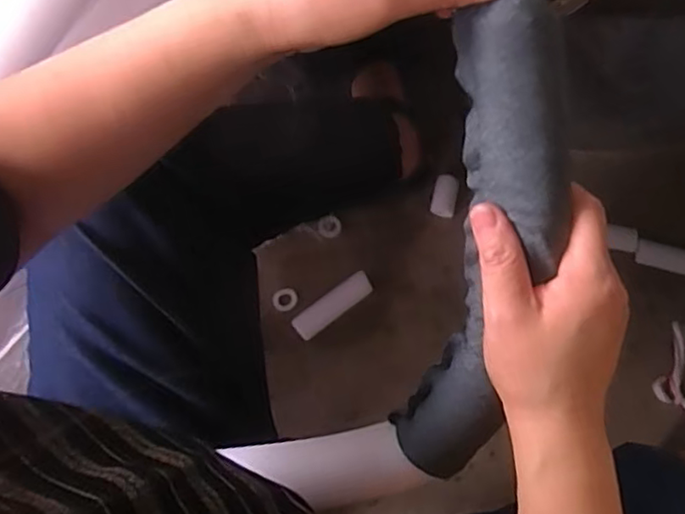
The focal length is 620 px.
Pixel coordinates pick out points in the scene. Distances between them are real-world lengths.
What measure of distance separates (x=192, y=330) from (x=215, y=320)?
3.2cm

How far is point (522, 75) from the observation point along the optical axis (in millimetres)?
270

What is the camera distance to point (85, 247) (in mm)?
461

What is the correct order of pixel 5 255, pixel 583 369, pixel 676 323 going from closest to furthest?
pixel 583 369
pixel 5 255
pixel 676 323

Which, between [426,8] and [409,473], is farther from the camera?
[409,473]

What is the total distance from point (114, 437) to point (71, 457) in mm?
23

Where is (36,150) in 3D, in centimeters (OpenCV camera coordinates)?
(-15.8, -5.7, 33.4)

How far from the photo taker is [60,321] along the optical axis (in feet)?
1.518

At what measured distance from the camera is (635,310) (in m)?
1.028

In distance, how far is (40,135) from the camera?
329mm

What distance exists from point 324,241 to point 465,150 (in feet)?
2.807

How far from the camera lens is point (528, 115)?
0.904 feet

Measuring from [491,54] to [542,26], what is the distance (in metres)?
0.026

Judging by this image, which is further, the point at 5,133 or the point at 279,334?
the point at 279,334

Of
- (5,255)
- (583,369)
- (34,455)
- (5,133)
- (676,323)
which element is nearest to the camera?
(34,455)

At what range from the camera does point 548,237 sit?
0.967 ft

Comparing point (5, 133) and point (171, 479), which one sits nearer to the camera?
point (171, 479)

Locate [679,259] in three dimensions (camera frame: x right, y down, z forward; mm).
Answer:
(602, 3, 1047)

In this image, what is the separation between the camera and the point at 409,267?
1114mm

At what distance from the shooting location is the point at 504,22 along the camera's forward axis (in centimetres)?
26.3

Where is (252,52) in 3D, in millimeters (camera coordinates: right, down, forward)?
(-42, -97, 289)

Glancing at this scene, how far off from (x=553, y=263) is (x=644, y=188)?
89.6cm

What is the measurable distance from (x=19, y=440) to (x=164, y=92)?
0.544 feet
